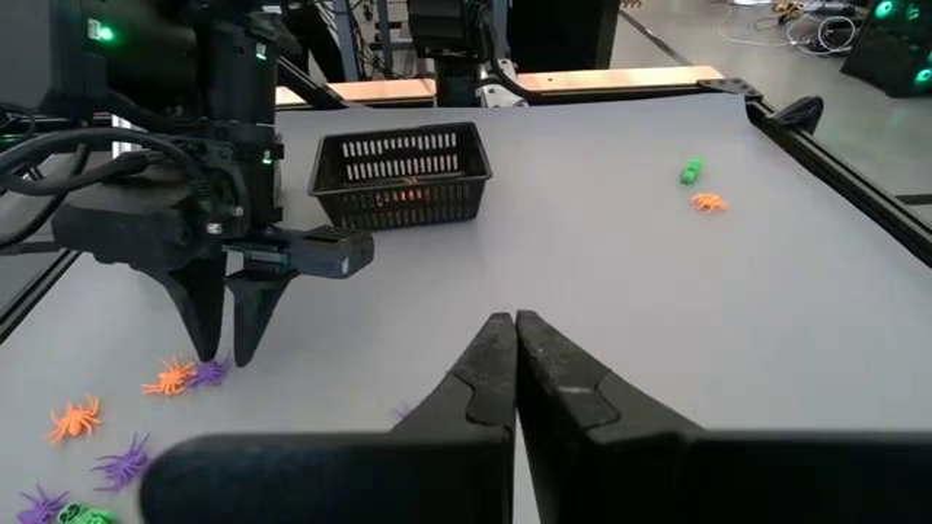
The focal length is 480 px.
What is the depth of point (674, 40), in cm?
348.7
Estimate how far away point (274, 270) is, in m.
0.283
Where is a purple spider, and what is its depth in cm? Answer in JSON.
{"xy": [127, 465], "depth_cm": 27.4}
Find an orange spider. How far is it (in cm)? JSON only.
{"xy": [79, 421], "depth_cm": 29.6}
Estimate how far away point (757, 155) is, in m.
0.520
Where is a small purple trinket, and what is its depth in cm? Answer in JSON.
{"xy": [211, 371], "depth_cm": 32.4}
